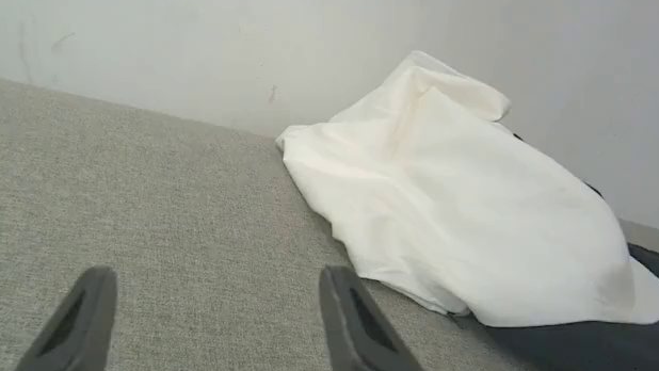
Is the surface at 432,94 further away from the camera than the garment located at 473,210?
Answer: Yep.
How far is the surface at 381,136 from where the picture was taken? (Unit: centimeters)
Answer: About 39.2 centimeters.
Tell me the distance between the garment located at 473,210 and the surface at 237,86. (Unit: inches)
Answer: About 12.7 inches.
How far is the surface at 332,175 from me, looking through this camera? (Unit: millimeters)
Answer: About 346 millimeters.
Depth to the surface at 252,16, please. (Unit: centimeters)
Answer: About 52.8 centimeters.
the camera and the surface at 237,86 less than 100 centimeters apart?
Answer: Yep.
